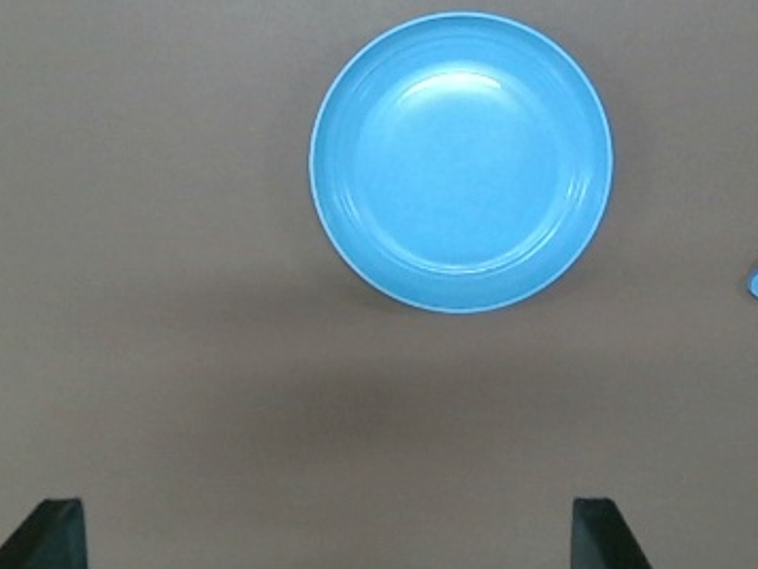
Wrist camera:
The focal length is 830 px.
depth from camera for the blue plate
(A) 39.6 inches
(B) 21.9 inches
Answer: B
More than 3 inches wide: is that true of the blue plate?
(A) Yes
(B) No
Answer: A
